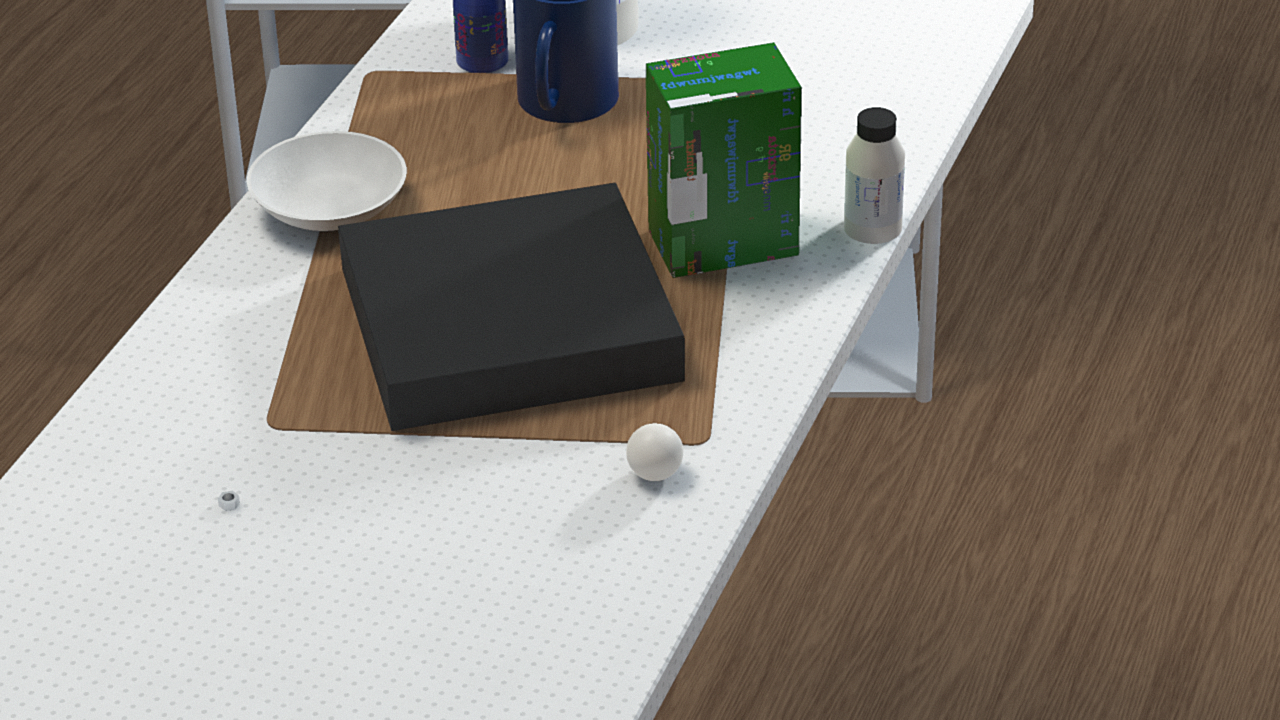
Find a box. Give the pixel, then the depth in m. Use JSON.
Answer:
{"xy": [723, 158], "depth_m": 2.241}

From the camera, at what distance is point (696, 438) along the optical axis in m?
2.141

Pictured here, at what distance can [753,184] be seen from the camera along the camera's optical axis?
2263 mm

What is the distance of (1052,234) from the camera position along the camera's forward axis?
3957 millimetres

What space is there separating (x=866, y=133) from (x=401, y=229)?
1.173 feet

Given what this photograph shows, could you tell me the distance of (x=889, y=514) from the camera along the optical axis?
3514 millimetres

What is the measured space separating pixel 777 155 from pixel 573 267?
17.4 cm

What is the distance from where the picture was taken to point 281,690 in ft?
6.385

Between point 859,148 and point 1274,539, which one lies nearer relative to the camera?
point 859,148

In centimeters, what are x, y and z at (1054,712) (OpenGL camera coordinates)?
(44.5, -37.8, -324.9)

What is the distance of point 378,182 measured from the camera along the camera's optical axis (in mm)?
2387

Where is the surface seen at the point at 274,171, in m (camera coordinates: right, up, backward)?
(-0.288, 0.149, -2.387)

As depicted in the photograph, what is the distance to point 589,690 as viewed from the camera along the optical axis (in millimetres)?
1941

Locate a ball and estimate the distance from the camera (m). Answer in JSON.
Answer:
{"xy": [654, 452], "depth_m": 2.081}

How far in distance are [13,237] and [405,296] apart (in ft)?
6.237

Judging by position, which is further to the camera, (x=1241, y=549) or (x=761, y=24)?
(x=1241, y=549)

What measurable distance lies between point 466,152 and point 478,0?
141mm

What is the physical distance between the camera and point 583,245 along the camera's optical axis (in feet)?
7.409

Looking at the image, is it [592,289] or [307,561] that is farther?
[592,289]
